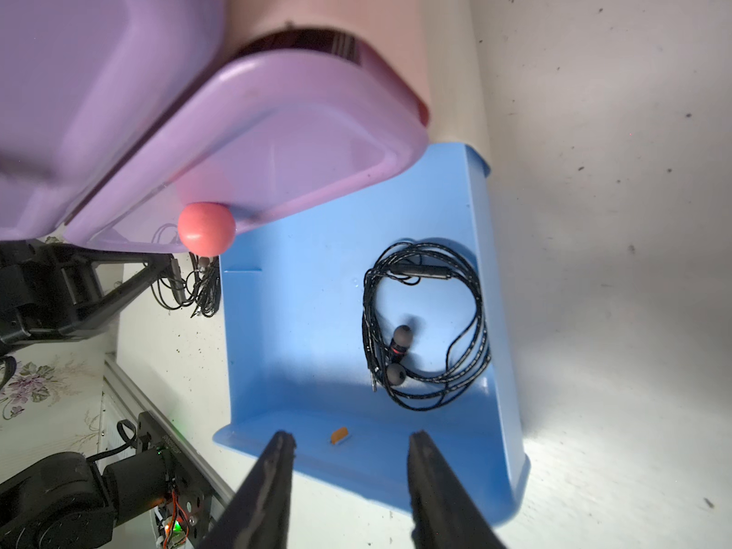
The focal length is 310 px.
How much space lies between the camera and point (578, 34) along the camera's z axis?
15.4cm

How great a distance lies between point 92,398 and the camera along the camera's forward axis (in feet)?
1.805

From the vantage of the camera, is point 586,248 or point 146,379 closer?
point 586,248

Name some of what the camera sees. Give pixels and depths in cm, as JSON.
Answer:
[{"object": "open blue drawer", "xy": [307, 333], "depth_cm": 24.4}]

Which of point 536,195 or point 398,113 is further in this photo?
point 536,195

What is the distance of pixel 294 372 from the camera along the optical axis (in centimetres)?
25.2

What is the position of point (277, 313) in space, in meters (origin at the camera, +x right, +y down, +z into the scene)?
(-0.076, 0.031, 0.259)

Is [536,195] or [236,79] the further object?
[536,195]

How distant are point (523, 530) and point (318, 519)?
0.502 feet

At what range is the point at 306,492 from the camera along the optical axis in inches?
9.83

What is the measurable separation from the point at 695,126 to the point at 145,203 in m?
0.219

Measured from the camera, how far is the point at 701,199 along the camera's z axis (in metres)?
0.132

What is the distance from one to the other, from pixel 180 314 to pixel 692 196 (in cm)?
45.9

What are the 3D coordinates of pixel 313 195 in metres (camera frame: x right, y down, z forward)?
(-0.021, -0.030, 0.122)

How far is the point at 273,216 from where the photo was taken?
147 mm

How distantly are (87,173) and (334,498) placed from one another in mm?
246

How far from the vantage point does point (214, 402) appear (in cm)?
33.5

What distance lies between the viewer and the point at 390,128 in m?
0.081
